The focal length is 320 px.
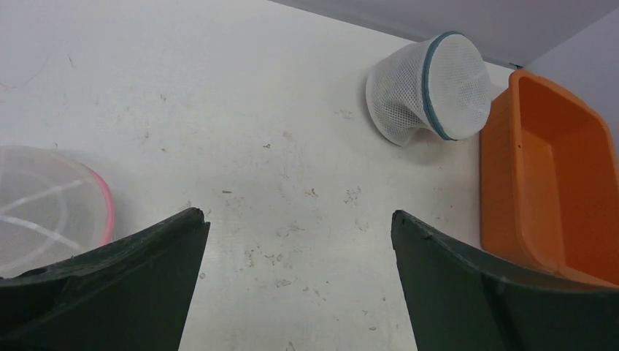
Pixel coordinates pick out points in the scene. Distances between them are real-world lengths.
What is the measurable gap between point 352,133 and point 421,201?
0.17m

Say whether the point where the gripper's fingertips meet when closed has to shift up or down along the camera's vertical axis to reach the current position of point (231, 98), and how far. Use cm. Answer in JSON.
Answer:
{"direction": "up", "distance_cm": 13.7}

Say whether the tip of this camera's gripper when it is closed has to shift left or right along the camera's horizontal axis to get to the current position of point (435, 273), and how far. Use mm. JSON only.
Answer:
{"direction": "right", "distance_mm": 44}

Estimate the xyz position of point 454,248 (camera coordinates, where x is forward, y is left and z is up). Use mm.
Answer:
(94, -44, -21)

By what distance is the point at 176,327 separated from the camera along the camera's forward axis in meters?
0.12

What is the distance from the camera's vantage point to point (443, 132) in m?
0.46

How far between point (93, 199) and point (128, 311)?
247 millimetres

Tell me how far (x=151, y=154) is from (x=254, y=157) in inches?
5.26

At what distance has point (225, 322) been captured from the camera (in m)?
0.38

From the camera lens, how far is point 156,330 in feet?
0.34

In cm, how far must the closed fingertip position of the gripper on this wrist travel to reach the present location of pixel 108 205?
23.1

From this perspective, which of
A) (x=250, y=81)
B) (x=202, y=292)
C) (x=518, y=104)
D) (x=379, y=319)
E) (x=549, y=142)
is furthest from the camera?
(x=549, y=142)

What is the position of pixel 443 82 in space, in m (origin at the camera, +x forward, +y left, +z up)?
(0.462, -0.200, 0.143)

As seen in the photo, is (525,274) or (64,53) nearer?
(525,274)

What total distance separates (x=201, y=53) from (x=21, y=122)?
237mm

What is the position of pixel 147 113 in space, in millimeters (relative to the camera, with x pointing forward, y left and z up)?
(415, 212, 87)

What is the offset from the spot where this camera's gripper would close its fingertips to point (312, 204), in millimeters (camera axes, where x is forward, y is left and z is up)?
(316, -12, -20)

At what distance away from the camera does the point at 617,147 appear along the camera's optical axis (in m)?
0.66

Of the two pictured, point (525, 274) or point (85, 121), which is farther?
point (85, 121)

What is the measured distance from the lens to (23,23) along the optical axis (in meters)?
0.39

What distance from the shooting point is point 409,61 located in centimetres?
46.3

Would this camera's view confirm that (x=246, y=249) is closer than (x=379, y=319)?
Yes

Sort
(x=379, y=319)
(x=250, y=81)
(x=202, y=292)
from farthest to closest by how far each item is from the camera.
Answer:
(x=250, y=81)
(x=379, y=319)
(x=202, y=292)

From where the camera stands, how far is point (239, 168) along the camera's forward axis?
440mm

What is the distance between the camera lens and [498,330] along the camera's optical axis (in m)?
0.06

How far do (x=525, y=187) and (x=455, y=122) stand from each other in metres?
0.33

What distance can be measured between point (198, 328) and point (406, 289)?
315 mm
